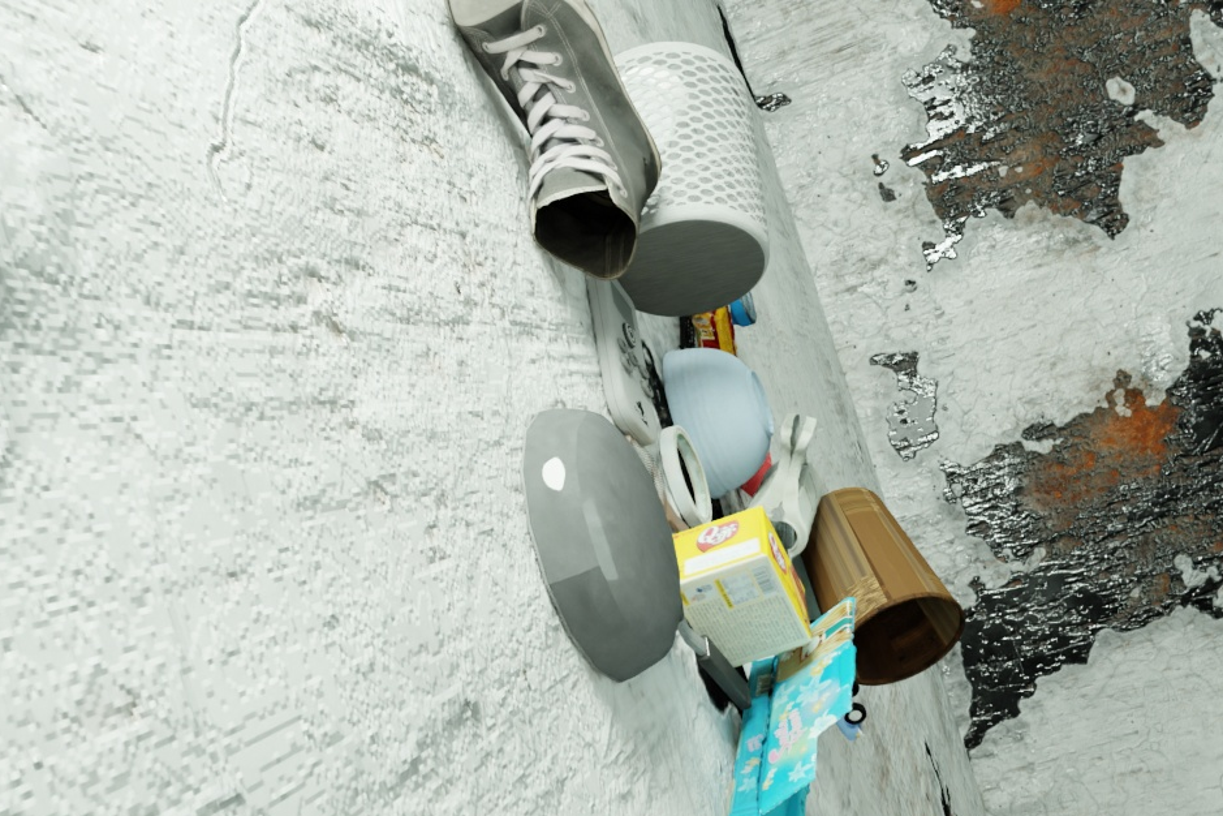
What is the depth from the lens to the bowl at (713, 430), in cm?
115.1
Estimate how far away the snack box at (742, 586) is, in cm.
94.9
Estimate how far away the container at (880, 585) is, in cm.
120.7
